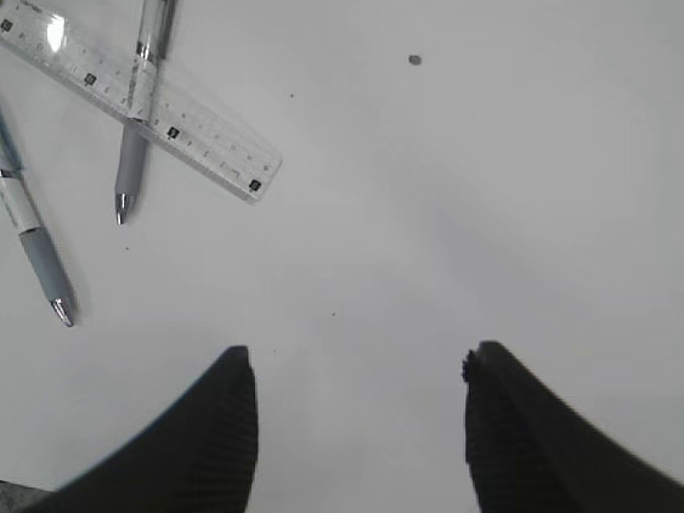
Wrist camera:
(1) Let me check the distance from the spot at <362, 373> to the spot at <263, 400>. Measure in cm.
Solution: About 5.6 cm apart.
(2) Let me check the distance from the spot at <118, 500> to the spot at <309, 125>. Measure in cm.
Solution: About 26.1 cm apart.
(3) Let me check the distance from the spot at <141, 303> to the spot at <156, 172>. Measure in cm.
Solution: About 7.2 cm apart.
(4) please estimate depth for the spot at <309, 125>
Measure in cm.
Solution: It's 31.3 cm away.
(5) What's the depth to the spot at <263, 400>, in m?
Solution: Its depth is about 0.324 m.
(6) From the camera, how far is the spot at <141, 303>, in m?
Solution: Somewhere near 0.332 m.
